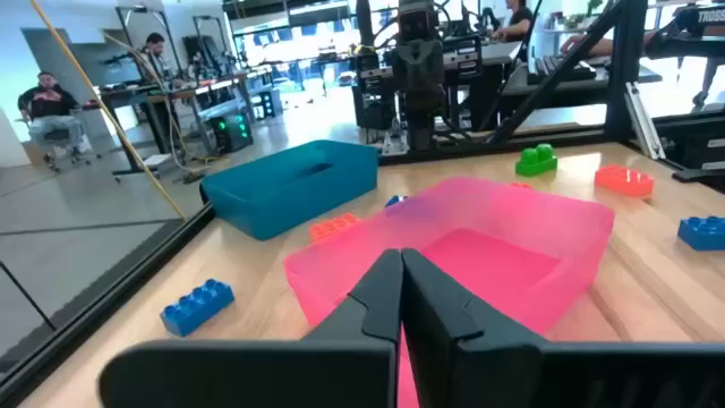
Find the true width of the blue block at pixel (199, 305). [meters] Round it.
0.03
Identify whichever of the orange block at pixel (632, 183) and the blue block at pixel (199, 305) lies farther from the camera.
orange block
